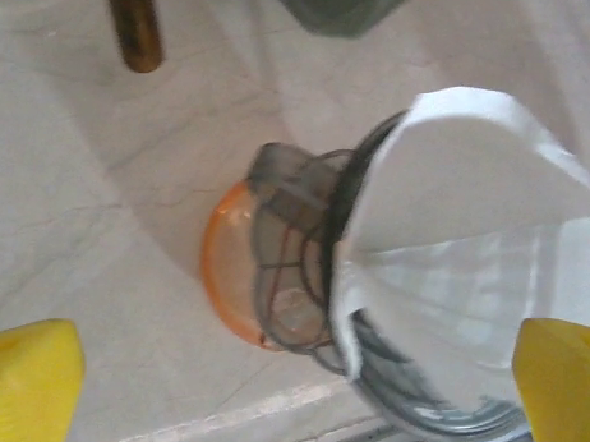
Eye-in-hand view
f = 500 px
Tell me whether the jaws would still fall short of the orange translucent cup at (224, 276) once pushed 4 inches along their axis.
Yes.

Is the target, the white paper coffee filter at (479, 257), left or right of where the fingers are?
Looks like right.

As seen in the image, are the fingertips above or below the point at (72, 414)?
The fingertips appear above the point at (72, 414) in the image.

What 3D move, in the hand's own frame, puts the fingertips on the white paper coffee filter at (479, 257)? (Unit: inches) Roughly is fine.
It's 3 inches right, 2 inches down and 3 inches forward.

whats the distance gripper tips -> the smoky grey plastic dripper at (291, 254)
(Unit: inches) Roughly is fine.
I estimate 4 inches.

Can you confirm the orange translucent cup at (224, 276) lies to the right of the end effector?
No.

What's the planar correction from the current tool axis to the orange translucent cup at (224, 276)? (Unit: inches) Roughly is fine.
To center the orange translucent cup at (224, 276) on the tool axis, the gripper moves 2 inches left and 5 inches down.

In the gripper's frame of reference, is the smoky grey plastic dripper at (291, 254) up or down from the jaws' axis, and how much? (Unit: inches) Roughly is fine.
Go 2 inches down.

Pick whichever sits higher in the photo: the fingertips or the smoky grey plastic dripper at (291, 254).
The smoky grey plastic dripper at (291, 254) is higher in the photo.

